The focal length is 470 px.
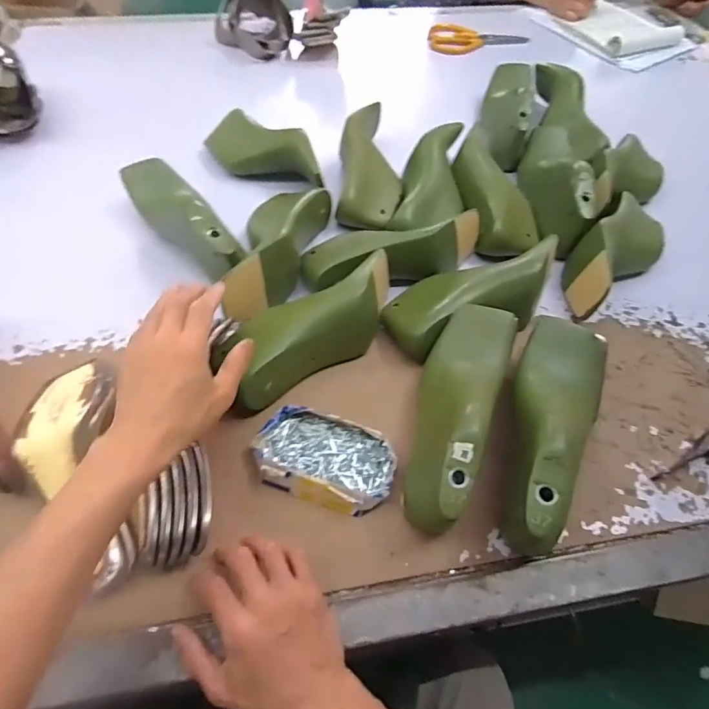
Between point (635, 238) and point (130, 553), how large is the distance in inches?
26.85

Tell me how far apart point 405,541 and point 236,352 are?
22.5cm

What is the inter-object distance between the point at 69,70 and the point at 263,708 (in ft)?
3.274

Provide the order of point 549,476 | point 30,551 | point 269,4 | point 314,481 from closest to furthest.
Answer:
point 30,551
point 549,476
point 314,481
point 269,4

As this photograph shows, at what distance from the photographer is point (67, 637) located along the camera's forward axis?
14.14 inches

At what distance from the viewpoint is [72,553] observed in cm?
28.5

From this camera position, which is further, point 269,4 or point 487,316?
point 269,4

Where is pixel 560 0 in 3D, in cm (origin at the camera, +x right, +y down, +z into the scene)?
(44.4, -76.2, 101.1)

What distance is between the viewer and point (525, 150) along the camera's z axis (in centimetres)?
70.5

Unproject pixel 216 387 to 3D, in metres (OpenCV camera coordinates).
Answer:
(-0.107, 0.025, 0.364)

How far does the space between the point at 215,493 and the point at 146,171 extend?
16.87 inches

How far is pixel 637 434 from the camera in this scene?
1.595ft

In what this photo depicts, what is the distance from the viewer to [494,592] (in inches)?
15.56

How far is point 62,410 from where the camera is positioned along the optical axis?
1.403 ft

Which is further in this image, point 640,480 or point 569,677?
point 569,677

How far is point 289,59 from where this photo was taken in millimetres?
928

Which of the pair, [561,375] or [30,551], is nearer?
[30,551]

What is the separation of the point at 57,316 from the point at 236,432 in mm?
281

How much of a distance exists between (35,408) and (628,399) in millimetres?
609

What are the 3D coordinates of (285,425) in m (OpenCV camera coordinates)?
(-0.070, 0.072, 0.474)

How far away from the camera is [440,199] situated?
0.622 m

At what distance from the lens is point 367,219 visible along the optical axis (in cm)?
61.7

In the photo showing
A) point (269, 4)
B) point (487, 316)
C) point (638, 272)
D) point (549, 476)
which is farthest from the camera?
point (269, 4)
